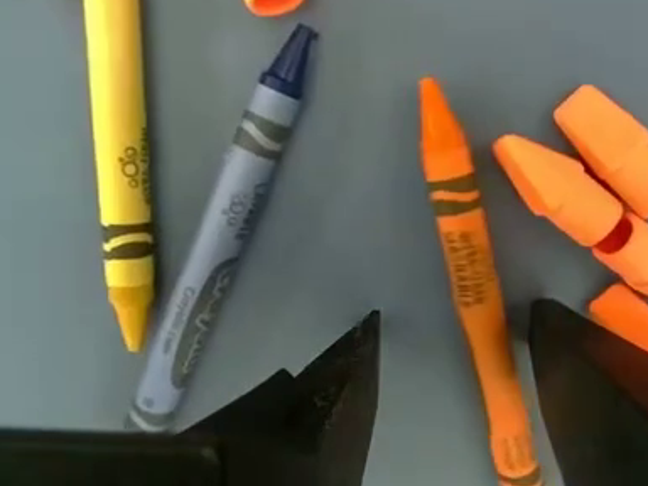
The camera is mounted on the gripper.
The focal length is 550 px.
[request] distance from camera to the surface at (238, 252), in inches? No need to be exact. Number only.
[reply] 4
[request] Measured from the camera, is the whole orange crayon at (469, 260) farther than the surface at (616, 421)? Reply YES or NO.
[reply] YES
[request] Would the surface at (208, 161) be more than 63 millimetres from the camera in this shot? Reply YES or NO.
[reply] YES
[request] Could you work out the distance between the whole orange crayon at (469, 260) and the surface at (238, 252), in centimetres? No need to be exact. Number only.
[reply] 4
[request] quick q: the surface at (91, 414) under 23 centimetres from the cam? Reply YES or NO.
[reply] YES
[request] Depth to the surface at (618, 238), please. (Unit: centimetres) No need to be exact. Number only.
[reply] 9
